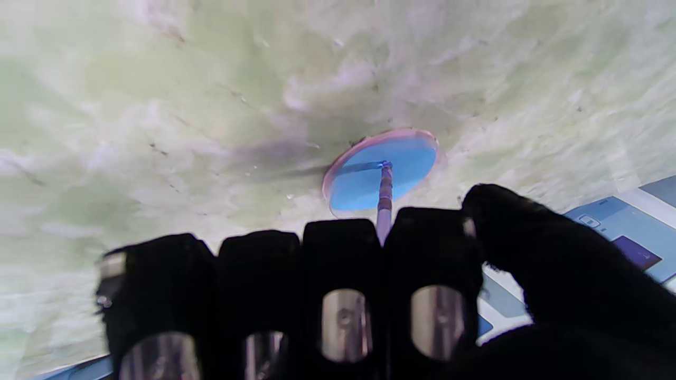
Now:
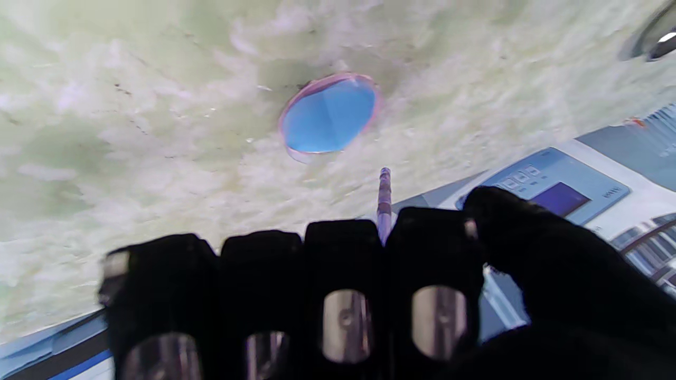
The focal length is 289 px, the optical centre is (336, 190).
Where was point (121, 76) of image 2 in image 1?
[157, 136]
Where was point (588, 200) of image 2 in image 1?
[659, 259]
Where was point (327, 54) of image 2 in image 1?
[387, 110]
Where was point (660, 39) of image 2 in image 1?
out of view
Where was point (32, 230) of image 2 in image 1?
[53, 283]
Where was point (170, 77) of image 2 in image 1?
[212, 137]
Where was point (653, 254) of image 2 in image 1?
out of view
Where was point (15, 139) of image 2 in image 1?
[39, 199]
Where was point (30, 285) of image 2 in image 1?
[48, 331]
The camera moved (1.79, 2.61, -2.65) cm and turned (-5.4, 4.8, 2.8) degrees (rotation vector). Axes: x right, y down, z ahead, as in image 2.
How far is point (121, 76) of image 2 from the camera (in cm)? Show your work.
In image 1: (157, 136)
Lens distortion: small
With the camera's turn undone = (157, 136) rotated by (5.4, -4.8, -2.8) degrees = (114, 113)
Disparity in y = 113 - 76 = 37 px
Pixels from centre = 113 - 190 = -77 px
Depth = (focal length * move down - pixels from centre * move ahead) / disparity = (289 * 2.61 - (-77) * (-2.65)) / 37 = (754.29 - 204.05) / 37 = 550.24 / 37 = 14.9 cm
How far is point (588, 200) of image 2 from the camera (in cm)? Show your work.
In image 1: (659, 259)
Lens distortion: too large to triangulate
Estimated depth ~ 56.9 cm
